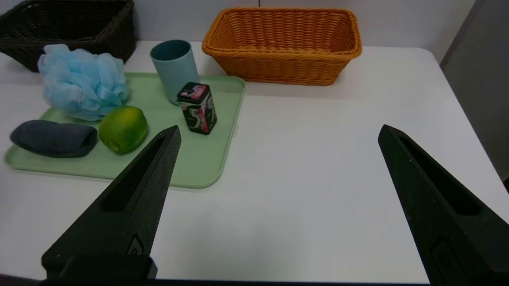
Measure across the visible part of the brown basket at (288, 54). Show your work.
Actual span ≈ 28.4 cm
Edge pixels: (202, 45), (361, 47)
Apparent span = √((361 - 202)² + (47 - 45)²) = 159 px
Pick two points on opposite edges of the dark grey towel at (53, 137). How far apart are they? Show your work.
Actual span ≈ 5.5 cm
Edge pixels: (51, 156), (55, 123)
Apparent span = √((55 - 51)² + (156 - 123)²) = 33 px
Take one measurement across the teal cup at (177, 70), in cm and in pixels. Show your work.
Actual span ≈ 6.4 cm
Edge pixels: (160, 78), (195, 64)
Apparent span = √((195 - 160)² + (78 - 64)²) = 38 px
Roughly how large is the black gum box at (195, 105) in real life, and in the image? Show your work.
Actual span ≈ 8.7 cm
Edge pixels: (190, 82), (203, 134)
Apparent span = √((203 - 190)² + (134 - 82)²) = 54 px
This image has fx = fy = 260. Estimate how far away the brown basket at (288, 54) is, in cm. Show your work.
Depth = focal length × actual span / apparent span = 260 × 28.4 / 159 = 46.4 cm
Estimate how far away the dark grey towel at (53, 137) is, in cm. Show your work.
Depth = focal length × actual span / apparent span = 260 × 5.5 / 33 = 43.3 cm
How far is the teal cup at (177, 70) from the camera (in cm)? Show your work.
Depth = focal length × actual span / apparent span = 260 × 6.4 / 38 = 43.8 cm
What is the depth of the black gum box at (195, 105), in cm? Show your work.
Depth = focal length × actual span / apparent span = 260 × 8.7 / 54 = 41.9 cm
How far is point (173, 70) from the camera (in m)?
0.426
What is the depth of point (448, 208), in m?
0.073
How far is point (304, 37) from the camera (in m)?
0.588
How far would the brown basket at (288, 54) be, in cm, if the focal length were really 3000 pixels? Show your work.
Depth = focal length × actual span / apparent span = 3000 × 28.4 / 159 = 535.8 cm
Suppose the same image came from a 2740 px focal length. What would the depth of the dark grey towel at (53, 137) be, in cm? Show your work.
Depth = focal length × actual span / apparent span = 2740 × 5.5 / 33 = 456.7 cm
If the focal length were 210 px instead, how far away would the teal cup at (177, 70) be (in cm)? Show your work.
Depth = focal length × actual span / apparent span = 210 × 6.4 / 38 = 35.4 cm
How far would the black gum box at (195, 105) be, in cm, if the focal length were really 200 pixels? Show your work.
Depth = focal length × actual span / apparent span = 200 × 8.7 / 54 = 32.2 cm
